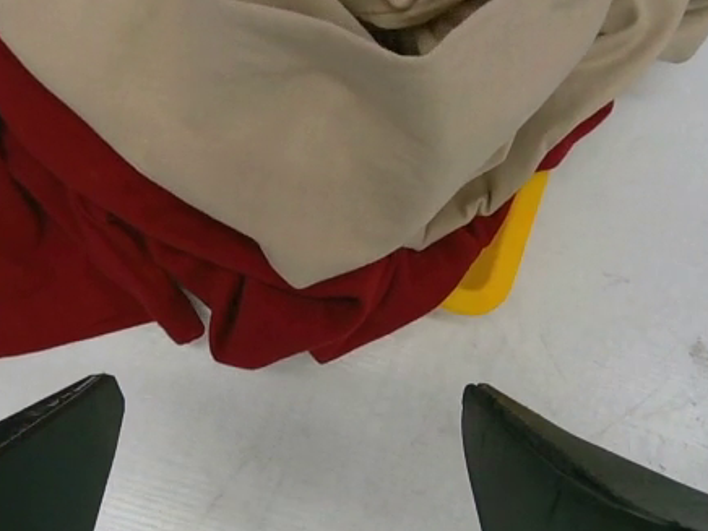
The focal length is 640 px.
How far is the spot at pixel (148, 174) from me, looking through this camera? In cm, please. Depth: 22.0 cm.
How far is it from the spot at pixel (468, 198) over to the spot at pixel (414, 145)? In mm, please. ~108 mm
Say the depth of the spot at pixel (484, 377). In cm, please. Its depth is about 34.9 cm.
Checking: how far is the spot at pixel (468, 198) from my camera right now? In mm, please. The camera is 287 mm from the spot at pixel (468, 198).
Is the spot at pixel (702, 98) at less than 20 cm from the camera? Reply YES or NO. NO
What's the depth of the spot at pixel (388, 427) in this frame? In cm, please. Close to 33.9 cm.
